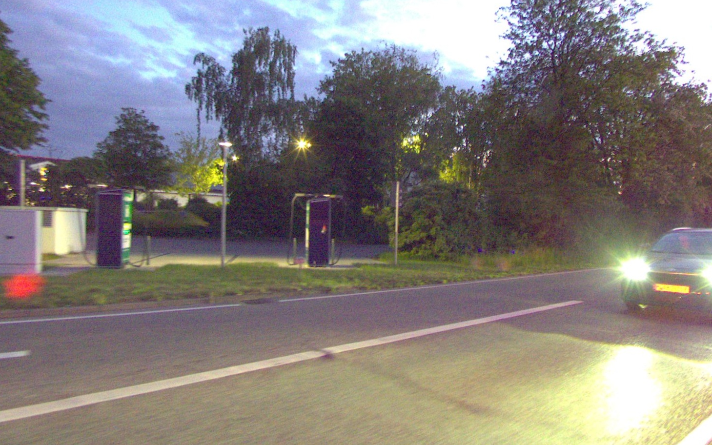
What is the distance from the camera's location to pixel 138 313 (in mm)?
7948

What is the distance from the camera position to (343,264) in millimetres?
17093

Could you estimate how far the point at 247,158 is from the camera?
31.9 metres

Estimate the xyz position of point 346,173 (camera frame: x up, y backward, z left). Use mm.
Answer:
(3678, -38134, 742)

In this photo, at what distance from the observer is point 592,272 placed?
58.8 ft

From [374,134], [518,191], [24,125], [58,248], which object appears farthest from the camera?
[374,134]

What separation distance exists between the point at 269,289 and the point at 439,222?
12007 mm

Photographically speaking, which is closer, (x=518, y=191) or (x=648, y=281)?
(x=648, y=281)

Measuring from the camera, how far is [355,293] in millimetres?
11047

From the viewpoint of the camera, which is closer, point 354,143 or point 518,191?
point 518,191

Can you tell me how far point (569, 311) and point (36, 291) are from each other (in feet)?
33.0

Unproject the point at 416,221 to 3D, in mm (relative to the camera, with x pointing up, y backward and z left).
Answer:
(23, -20755, -2548)

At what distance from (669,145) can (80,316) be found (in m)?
37.1

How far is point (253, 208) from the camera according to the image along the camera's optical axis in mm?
32350

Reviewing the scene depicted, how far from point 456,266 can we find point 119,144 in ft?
113

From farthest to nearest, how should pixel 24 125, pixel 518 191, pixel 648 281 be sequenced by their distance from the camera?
pixel 518 191 → pixel 24 125 → pixel 648 281

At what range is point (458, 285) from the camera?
12956 mm

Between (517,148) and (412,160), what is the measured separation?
7.85m

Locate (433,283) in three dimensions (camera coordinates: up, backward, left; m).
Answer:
(-1.61, -13.42, -2.12)

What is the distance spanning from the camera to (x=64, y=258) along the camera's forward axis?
1699 cm

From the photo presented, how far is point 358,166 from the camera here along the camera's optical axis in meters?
38.9

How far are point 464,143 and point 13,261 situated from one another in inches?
2140

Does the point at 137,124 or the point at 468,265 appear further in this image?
the point at 137,124
